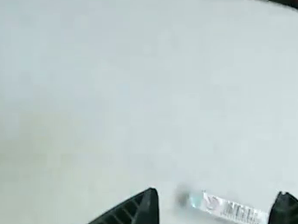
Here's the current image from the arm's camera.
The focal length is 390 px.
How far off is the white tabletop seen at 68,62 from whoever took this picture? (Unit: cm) From where the picture was taken, the white tabletop seen at 68,62 is about 34 cm away.
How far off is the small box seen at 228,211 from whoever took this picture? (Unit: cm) From where the picture was taken, the small box seen at 228,211 is about 28 cm away.
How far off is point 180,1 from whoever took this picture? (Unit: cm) From where the picture was taken, point 180,1 is about 38 cm away.
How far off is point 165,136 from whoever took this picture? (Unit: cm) From where the picture was taken, point 165,136 is about 32 cm away.
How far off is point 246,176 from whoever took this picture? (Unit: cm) From where the picture was taken, point 246,176 is about 31 cm away.
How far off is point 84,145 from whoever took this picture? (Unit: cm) From where the picture was taken, point 84,145 is about 31 cm away.
